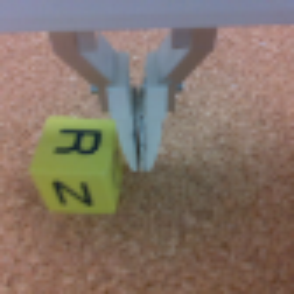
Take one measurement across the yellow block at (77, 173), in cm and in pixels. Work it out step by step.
True size: about 4.4 cm
Endpoints: (77, 120), (77, 211)
Apparent size = 211 - 120 = 91 px
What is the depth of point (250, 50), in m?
0.268
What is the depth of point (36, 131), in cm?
22.3
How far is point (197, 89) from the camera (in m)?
0.243
